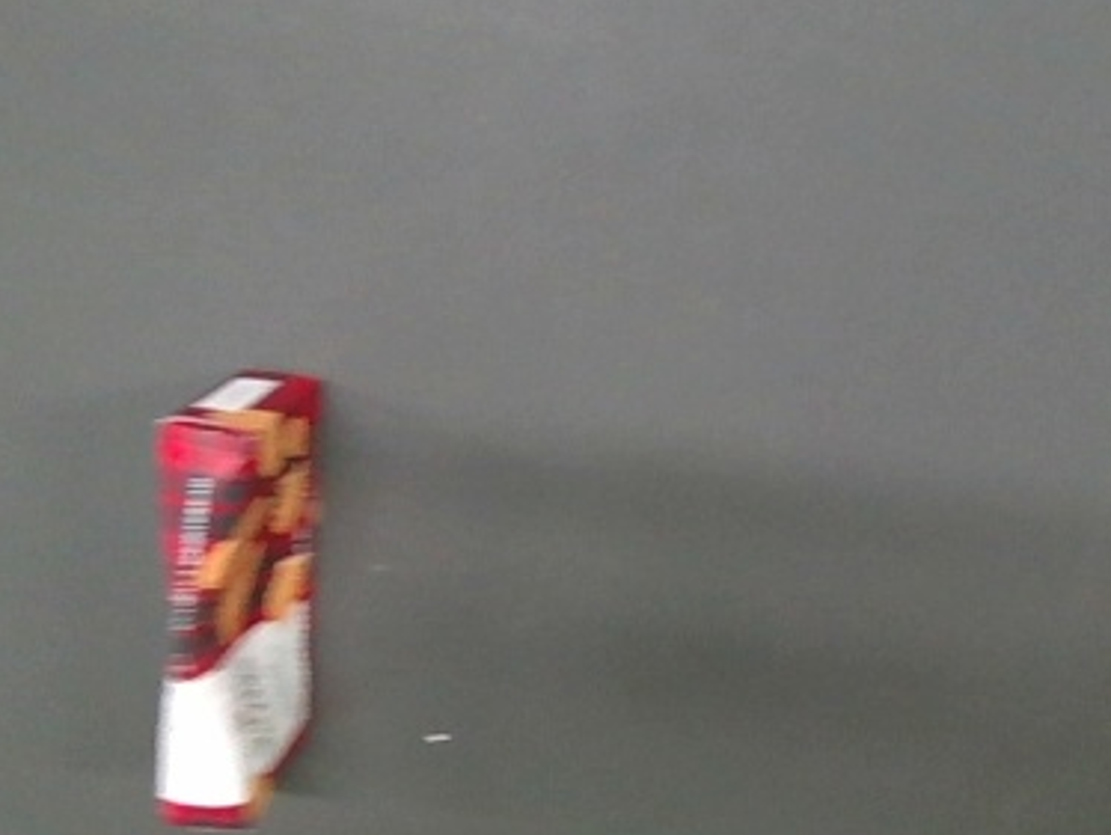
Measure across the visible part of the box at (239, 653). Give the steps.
Actual size ≈ 22.3 cm
Endpoints: (239, 375), (239, 824)
Size in pixels = 824 − 375 = 449 px
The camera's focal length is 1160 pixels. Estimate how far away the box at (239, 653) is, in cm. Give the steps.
Distance = focal length × actual size / size in pixels = 1160 × 22.3 / 449 = 57.6 cm
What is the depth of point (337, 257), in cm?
57.8
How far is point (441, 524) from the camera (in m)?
0.625
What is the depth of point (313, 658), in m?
0.654
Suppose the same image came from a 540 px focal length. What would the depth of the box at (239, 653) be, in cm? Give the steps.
Distance = focal length × actual size / size in pixels = 540 × 22.3 / 449 = 26.8 cm
